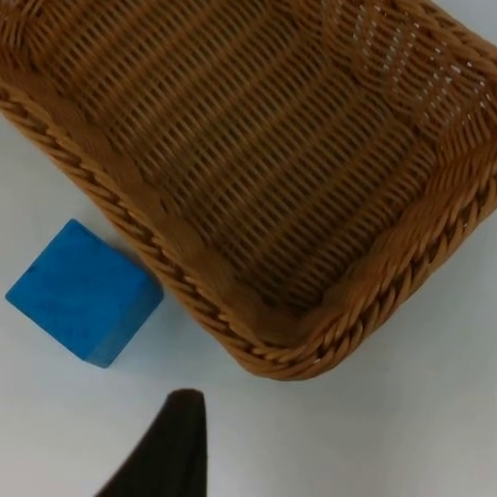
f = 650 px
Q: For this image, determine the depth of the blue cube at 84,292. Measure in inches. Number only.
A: 11.9
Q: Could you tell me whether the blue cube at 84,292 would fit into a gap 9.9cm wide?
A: Yes
